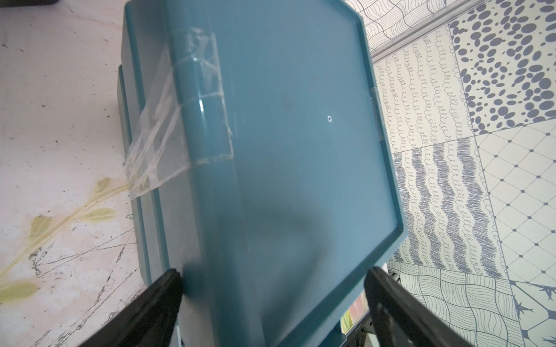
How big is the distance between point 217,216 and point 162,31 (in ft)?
0.241

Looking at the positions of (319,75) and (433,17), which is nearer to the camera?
(319,75)

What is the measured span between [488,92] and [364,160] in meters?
0.632

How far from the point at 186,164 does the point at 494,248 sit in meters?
0.776

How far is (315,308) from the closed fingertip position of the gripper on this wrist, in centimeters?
2.8

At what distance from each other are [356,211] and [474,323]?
746 millimetres

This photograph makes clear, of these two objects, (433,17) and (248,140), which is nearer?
(248,140)

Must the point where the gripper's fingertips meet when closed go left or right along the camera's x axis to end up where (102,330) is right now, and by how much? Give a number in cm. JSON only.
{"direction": "left", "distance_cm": 5.3}

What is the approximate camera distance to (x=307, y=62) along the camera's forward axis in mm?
125

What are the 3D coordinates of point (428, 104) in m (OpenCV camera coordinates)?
(0.484, -0.190, 0.611)

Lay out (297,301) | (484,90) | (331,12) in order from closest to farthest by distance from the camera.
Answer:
(297,301), (331,12), (484,90)

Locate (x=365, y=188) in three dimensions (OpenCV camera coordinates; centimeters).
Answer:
(7.1, 1.5, 15.1)

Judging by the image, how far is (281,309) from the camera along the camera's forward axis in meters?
0.091

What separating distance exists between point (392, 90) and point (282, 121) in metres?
0.755

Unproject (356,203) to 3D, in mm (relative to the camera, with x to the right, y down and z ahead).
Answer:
(59, 23, 139)

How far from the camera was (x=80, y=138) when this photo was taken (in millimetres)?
214

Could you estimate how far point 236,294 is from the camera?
7.4 centimetres

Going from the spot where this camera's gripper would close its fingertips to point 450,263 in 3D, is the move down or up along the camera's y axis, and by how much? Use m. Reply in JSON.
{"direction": "down", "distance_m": 0.215}

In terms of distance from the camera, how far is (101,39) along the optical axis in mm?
239

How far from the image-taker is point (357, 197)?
141mm

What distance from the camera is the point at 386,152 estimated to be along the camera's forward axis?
0.600 feet

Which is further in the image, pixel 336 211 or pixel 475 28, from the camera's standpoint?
pixel 475 28

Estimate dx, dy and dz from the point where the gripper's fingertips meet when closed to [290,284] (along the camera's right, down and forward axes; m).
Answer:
(0.008, 0.003, 0.000)

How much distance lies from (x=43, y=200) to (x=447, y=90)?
86.7cm

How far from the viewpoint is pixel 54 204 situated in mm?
194

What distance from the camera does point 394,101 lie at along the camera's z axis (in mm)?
682

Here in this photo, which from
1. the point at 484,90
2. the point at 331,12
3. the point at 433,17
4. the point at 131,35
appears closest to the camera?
the point at 131,35
